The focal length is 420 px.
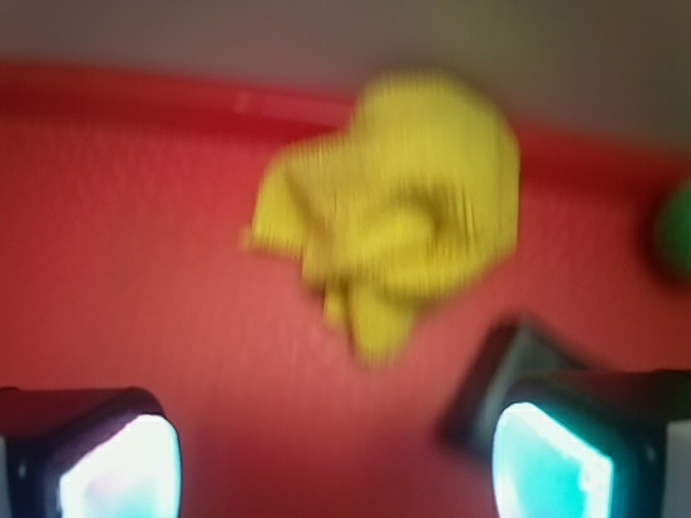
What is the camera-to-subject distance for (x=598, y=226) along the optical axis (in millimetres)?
184

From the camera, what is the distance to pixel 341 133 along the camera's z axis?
0.580 feet

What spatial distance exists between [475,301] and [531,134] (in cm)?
8.4

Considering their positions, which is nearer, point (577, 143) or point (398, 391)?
point (398, 391)

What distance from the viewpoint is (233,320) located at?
0.502 ft

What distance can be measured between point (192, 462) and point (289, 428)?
0.04 meters

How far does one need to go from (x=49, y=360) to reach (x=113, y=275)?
3.8 centimetres

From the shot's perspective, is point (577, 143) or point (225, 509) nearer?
point (225, 509)

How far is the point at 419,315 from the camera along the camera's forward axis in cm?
16.2

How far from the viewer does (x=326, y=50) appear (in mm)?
187

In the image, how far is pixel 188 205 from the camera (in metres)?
0.16

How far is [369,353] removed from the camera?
0.15 meters

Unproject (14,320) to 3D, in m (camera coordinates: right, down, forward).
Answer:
(-0.124, 0.023, 0.142)

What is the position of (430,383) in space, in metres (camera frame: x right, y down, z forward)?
(0.032, 0.047, 0.157)

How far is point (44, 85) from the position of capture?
167 mm

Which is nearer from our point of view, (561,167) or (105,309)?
(105,309)

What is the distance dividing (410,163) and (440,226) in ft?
0.08

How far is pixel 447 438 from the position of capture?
6.02 inches

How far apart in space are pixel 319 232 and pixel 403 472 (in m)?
0.09

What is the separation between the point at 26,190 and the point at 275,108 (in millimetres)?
109

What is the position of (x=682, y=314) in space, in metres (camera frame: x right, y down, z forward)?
(0.151, 0.024, 0.180)
